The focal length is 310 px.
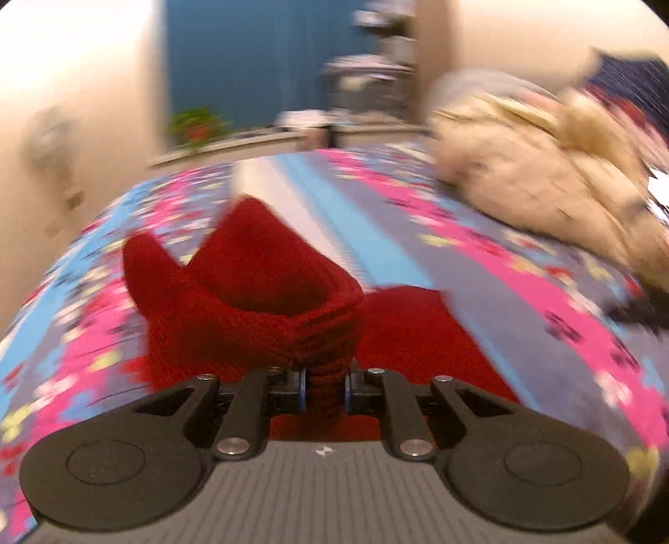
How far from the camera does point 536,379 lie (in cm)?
27.2

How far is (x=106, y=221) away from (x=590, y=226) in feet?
4.739

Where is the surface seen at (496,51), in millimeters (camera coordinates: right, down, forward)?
(1078, -1444, 1349)

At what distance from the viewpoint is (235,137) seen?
1.993 metres

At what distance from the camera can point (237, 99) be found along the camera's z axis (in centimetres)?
217.8

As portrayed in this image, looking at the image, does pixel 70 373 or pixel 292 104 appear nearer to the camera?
pixel 70 373

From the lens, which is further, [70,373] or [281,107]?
[281,107]

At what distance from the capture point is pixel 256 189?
3.134ft

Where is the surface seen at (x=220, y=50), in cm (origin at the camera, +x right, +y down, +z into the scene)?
(-85.2, -185.4, 190.7)

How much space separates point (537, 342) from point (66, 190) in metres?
2.319

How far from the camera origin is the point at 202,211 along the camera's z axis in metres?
0.835

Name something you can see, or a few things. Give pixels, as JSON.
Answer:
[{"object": "red knitted garment", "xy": [250, 293]}]

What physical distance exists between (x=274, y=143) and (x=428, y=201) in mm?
1468

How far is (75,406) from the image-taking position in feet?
0.908

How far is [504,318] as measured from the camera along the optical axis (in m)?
0.362

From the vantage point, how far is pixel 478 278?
0.445m

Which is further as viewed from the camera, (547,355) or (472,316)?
(472,316)

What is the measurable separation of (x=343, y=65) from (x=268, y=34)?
2.537 ft
